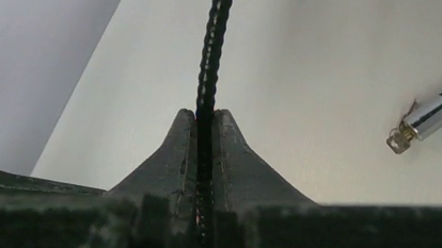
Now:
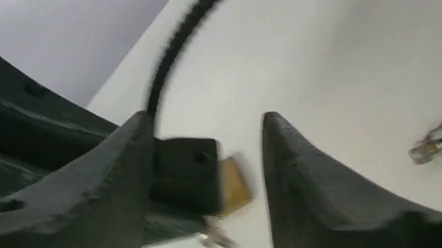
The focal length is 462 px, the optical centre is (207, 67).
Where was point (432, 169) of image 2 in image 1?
[413, 156]
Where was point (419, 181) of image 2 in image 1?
[400, 170]
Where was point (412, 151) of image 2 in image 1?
[389, 140]
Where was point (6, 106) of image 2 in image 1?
moved
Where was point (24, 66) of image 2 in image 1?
out of view
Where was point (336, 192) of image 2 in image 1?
on the gripper
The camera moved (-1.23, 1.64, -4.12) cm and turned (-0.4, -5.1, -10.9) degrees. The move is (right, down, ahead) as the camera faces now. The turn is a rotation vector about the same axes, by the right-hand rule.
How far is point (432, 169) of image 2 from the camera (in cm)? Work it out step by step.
Match in image 1: (413, 156)
Lens distortion: small
Without the rotation = (413, 156) rotated by (0.4, 5.1, 10.9) degrees = (442, 199)
Shift in y = 199 - 169 = 30 px
Pixels from centre = 199 - 67 = 132 px
Depth = (focal length · move down - pixels from centre · move ahead) / shift = (462 · 1.64 - 132 · (-4.12)) / 30 = (757.68 - (-543.84)) / 30 = 1301.52 / 30 = 43.4 cm
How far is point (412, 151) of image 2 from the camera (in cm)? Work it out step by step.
Match in image 1: (389, 140)
Lens distortion: small
Without the rotation = (389, 140) rotated by (0.4, 5.1, 10.9) degrees = (420, 178)
Shift in y = 178 - 151 = 27 px
Pixels from centre = 178 - 67 = 111 px
Depth = (focal length · move down - pixels from centre · move ahead) / shift = (462 · 1.64 - 111 · (-4.12)) / 27 = (757.68 - (-457.32)) / 27 = 1215 / 27 = 45.0 cm
